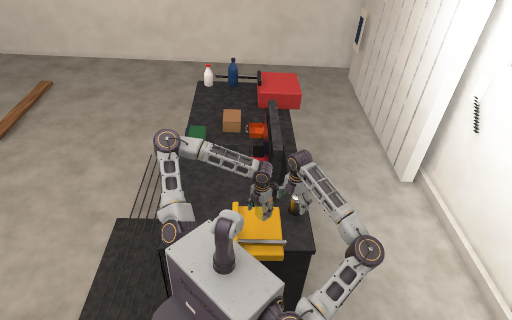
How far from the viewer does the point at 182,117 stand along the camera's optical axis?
4.132 metres

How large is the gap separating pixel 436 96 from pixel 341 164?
3.689ft

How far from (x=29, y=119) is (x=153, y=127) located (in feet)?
4.643

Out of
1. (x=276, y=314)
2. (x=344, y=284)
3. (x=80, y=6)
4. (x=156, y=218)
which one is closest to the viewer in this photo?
(x=276, y=314)

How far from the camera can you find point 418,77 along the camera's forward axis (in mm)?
3116

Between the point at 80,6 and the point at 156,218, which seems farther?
the point at 80,6

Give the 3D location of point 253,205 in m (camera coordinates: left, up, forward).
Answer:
(0.012, -0.209, 1.584)

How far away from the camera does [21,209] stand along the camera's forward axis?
114.01 inches

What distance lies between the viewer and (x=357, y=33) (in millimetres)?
4594

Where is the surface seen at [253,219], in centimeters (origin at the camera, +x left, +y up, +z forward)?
(1.2, -29.2, 169.0)

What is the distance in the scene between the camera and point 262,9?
4937 mm

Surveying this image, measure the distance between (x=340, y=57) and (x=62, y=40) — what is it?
4.236 metres

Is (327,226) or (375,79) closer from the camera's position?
(327,226)

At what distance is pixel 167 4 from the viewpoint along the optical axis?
4.865 meters

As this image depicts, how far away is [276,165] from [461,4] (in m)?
1.992

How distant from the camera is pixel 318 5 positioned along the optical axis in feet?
16.143

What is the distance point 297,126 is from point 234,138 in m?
1.952

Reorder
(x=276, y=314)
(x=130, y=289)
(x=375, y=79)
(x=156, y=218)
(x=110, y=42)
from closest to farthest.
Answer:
1. (x=276, y=314)
2. (x=130, y=289)
3. (x=156, y=218)
4. (x=375, y=79)
5. (x=110, y=42)

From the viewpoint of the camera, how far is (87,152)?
138.79 inches

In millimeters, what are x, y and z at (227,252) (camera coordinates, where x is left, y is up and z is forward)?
(79, -257, 958)

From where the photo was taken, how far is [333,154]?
12.212 ft

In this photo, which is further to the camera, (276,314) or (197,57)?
(197,57)

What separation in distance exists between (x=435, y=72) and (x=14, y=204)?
3.712m
